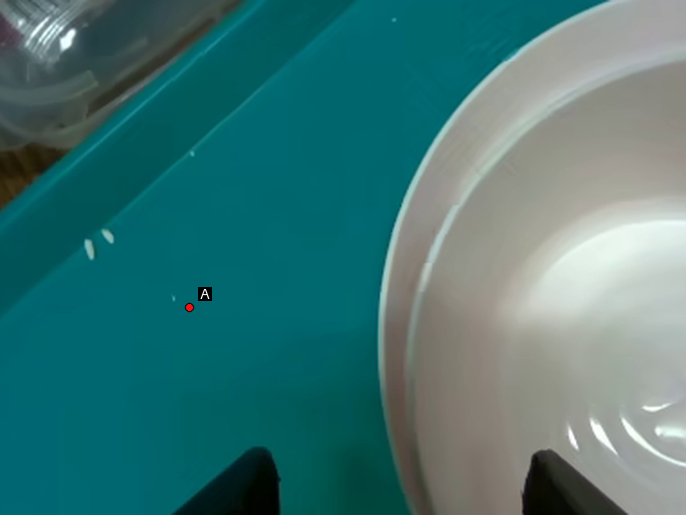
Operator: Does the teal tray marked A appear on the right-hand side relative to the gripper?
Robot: no
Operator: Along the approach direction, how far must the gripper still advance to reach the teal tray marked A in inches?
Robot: 2.7 inches
